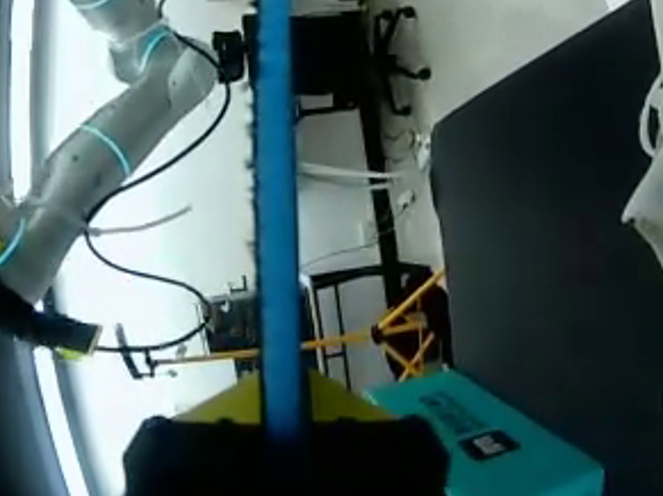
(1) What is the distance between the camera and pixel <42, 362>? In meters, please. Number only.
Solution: 2.792
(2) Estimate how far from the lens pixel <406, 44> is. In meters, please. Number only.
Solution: 2.604
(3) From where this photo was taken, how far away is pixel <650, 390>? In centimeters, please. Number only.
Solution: 33.8
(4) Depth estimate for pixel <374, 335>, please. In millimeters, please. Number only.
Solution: 2677
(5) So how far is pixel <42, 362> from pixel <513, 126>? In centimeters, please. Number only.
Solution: 328.6
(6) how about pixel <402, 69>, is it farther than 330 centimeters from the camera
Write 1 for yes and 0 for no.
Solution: 0
